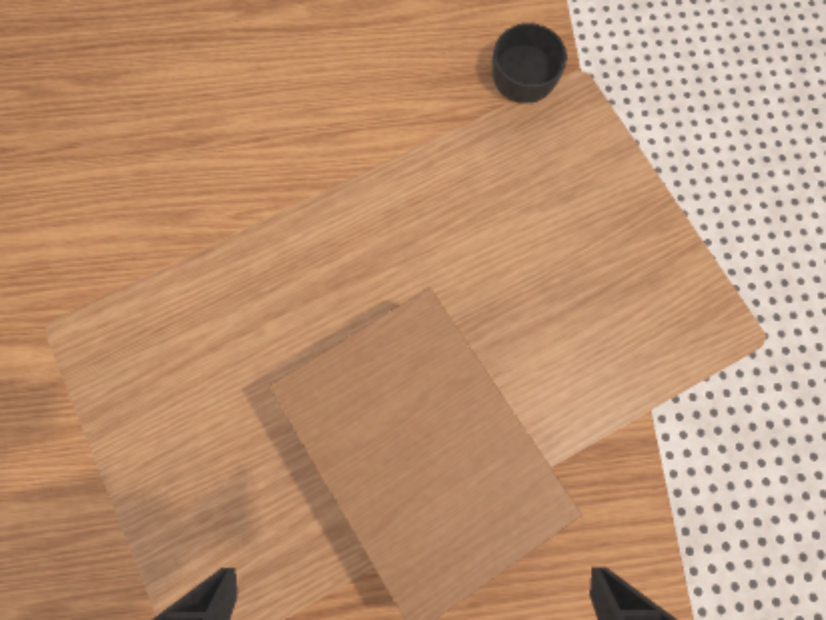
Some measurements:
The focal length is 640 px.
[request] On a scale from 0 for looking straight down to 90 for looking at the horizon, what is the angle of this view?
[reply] 14°
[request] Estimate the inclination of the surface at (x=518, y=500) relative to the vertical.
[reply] 90°
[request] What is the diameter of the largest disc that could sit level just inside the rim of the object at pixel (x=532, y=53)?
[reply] 2 inches
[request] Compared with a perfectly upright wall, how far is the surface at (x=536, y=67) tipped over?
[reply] 90°
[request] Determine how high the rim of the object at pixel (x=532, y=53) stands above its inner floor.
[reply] 1 inch
